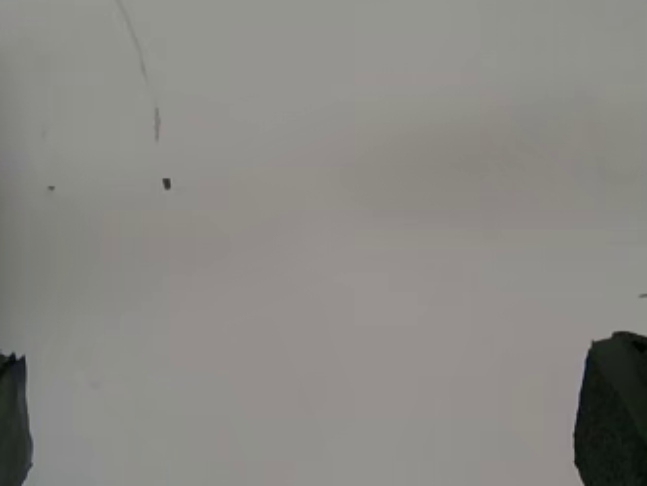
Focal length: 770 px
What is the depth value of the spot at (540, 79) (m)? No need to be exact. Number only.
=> 0.42
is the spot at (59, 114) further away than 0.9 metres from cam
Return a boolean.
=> False
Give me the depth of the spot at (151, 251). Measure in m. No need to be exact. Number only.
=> 0.38
